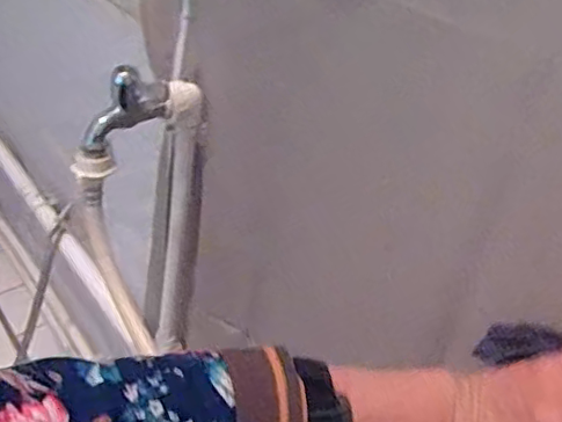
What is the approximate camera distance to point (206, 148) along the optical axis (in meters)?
0.700

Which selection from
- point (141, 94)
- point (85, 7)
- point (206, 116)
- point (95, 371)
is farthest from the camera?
point (85, 7)

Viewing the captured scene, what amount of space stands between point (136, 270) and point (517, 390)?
89.4 cm

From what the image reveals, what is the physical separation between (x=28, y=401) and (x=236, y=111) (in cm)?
41.1

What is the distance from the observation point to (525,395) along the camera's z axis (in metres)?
0.378

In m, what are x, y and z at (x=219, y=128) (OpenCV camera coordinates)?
(-0.064, -0.086, 0.682)

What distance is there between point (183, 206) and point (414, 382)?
41.1cm

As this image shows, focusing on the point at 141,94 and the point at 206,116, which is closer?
the point at 141,94

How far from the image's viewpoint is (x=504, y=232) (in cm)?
44.6

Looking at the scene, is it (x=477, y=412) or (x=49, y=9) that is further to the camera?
(x=49, y=9)

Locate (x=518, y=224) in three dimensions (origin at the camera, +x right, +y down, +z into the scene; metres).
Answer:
(0.158, 0.009, 0.437)

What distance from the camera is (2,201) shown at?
143.2 cm

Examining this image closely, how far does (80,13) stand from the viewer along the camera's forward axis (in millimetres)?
957

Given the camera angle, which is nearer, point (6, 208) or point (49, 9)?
point (49, 9)

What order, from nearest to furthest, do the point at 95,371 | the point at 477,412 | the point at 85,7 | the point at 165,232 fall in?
the point at 95,371, the point at 477,412, the point at 165,232, the point at 85,7

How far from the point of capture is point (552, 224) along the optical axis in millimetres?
420

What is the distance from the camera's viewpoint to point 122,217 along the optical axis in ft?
3.672

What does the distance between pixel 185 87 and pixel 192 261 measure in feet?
0.693

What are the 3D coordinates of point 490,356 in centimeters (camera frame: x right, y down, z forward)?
(13.2, 9.2, 41.4)

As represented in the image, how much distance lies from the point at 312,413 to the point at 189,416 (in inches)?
2.86

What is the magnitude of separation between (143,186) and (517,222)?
737mm

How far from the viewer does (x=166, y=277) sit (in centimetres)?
78.1

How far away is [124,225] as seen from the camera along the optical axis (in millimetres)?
1128
